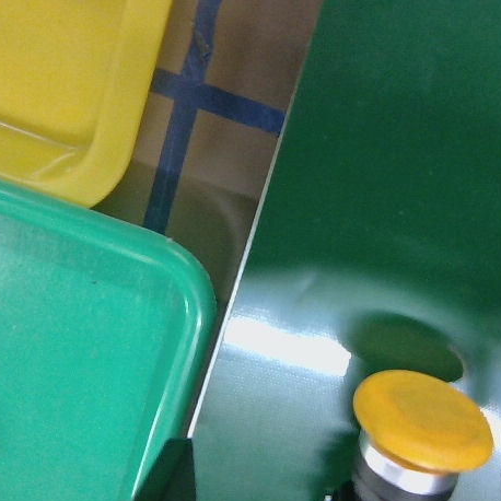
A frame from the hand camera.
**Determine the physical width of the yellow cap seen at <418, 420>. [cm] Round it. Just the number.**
4

